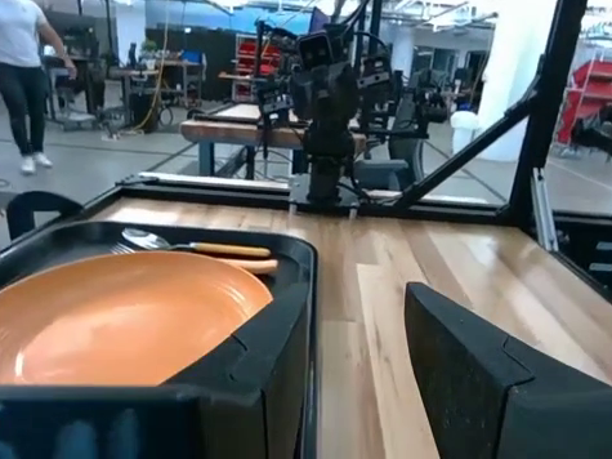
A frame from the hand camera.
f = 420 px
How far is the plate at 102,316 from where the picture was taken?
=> 39.9 cm
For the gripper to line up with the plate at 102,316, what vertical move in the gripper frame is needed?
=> 15.8 cm down
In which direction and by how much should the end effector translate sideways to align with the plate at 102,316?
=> 22.4 cm left
